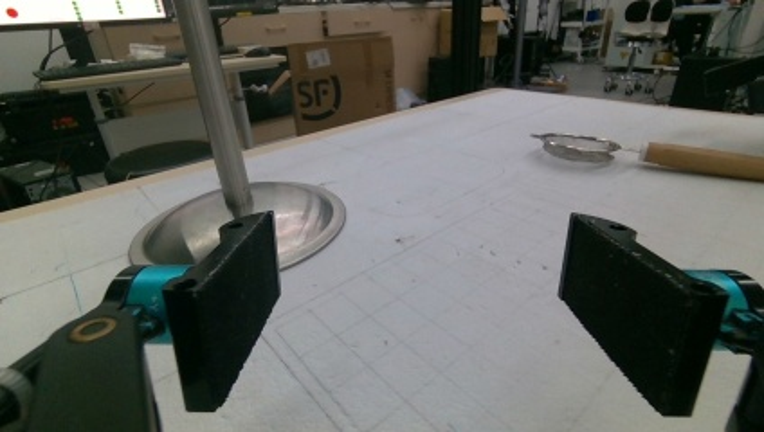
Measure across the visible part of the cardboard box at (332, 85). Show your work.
True size ≈ 51.3 cm
Edge pixels: (292, 89), (394, 79)
Size in the image = √((394 − 292)² + (89 − 79)²) = 102 px
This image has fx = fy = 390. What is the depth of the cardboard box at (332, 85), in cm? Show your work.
Distance = focal length × true size / size in the image = 390 × 51.3 / 102 = 196.1 cm
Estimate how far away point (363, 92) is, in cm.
197.1
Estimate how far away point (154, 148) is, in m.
1.186
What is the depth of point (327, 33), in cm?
270.2
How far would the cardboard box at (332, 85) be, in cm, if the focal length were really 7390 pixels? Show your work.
Distance = focal length × true size / size in the image = 7390 × 51.3 / 102 = 3716.7 cm
